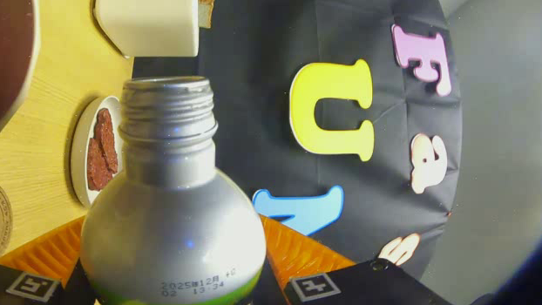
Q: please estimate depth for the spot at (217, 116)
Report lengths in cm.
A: 70.9
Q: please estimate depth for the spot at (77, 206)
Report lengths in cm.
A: 33.0
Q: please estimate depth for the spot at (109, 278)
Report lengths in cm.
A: 7.5
